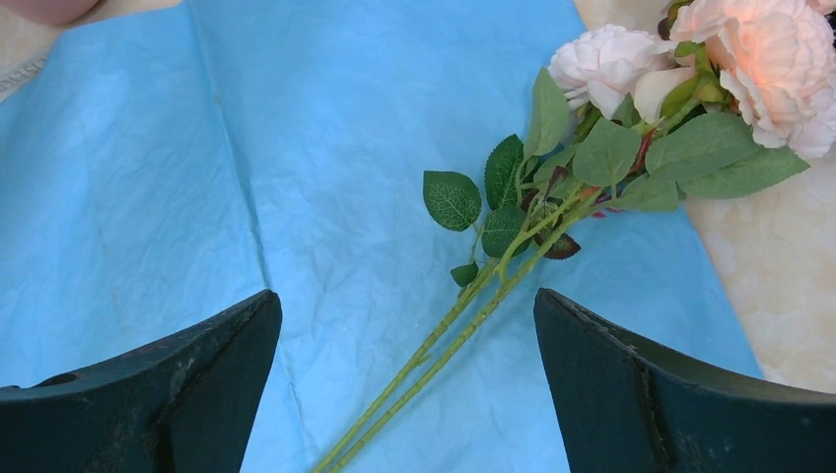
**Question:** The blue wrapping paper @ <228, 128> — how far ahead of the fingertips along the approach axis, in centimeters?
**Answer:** 20.1 cm.

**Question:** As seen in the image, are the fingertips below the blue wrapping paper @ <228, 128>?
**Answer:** Yes.

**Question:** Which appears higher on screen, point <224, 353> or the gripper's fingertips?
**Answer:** The gripper's fingertips.

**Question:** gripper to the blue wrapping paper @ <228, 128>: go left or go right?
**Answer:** Left.

